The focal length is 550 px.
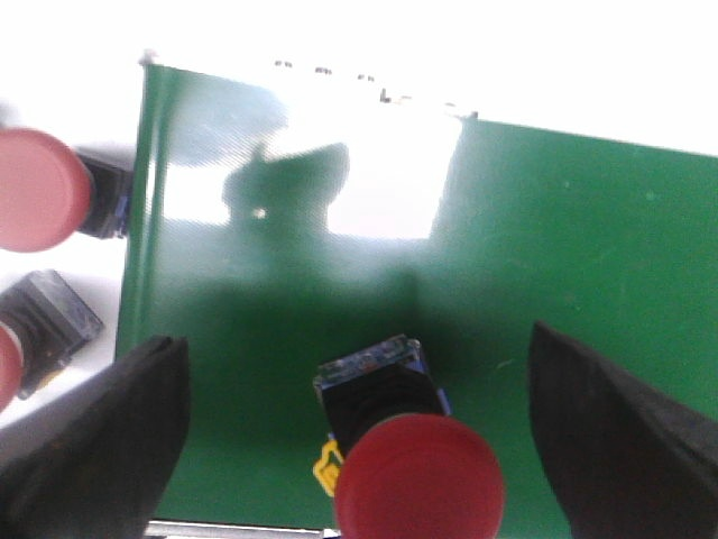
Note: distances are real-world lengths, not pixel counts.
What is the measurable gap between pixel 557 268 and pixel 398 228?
0.059m

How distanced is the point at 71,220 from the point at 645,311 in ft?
0.652

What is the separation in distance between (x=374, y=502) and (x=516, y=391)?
10.8 cm

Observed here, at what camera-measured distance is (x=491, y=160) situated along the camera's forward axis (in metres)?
0.190

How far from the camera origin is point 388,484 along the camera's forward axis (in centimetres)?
10.7

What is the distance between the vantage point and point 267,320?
0.616ft

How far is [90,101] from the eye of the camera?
0.778 feet

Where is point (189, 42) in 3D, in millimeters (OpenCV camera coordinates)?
(-74, -87, 239)

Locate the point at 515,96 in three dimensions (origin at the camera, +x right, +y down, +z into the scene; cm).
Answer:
(7.2, -6.9, 25.7)

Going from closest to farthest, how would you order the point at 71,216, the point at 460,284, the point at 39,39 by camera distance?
the point at 71,216 → the point at 460,284 → the point at 39,39

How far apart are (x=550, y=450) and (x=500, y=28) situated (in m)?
0.206

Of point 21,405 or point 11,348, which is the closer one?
point 11,348

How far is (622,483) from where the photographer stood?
0.080m

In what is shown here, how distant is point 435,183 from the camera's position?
7.44 inches

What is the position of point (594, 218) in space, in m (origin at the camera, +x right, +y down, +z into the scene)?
(0.083, -0.009, 0.196)

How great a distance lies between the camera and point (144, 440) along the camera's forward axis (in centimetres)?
8.9

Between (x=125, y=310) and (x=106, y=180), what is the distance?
0.053 metres

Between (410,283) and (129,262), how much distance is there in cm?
9.4

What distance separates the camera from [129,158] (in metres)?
0.240

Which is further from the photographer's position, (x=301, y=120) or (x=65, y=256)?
(x=65, y=256)

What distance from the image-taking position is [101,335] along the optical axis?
248 mm

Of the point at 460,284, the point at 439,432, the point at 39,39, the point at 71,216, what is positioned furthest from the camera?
the point at 39,39

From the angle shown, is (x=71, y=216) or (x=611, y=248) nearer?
(x=71, y=216)
